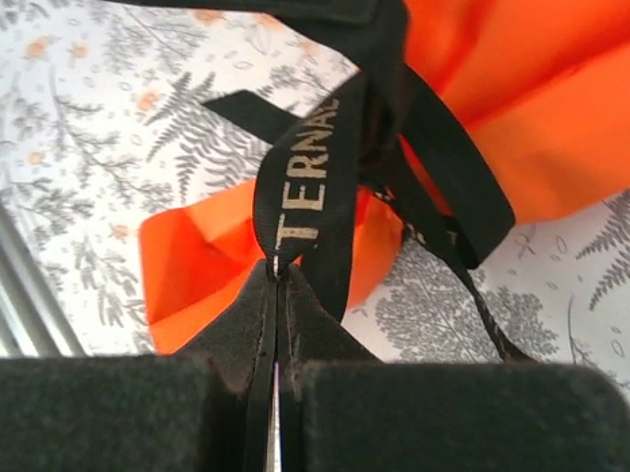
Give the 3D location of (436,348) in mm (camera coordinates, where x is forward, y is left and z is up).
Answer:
(305, -68, -63)

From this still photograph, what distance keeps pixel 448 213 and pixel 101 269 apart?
0.232m

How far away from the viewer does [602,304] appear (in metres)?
0.294

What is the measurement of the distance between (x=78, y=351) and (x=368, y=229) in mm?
215

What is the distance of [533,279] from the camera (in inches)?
11.93

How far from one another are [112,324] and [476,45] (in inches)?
10.82

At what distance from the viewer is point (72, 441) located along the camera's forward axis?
0.101 feet

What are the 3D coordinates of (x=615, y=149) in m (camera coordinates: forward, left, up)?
(0.243, -0.136, 0.040)

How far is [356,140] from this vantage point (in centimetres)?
15.9

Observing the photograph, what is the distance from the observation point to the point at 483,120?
260 mm

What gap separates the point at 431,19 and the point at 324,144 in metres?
0.148

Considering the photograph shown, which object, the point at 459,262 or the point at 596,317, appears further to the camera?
the point at 596,317

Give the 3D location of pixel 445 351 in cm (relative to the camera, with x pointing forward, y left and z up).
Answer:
(30.4, -7.3, -6.4)

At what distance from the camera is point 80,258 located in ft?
1.175

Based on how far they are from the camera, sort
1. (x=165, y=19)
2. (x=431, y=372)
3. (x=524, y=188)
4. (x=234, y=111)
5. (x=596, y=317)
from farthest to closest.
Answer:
(x=165, y=19), (x=234, y=111), (x=596, y=317), (x=524, y=188), (x=431, y=372)

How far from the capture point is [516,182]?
0.837 feet

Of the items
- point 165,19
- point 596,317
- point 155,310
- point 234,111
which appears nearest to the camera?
point 155,310

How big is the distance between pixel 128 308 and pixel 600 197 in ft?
0.920

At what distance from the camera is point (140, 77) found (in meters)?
0.377

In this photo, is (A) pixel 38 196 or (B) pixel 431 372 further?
(A) pixel 38 196

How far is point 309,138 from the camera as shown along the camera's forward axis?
6.23 inches

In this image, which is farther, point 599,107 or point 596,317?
point 596,317

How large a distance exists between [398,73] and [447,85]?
0.114 m
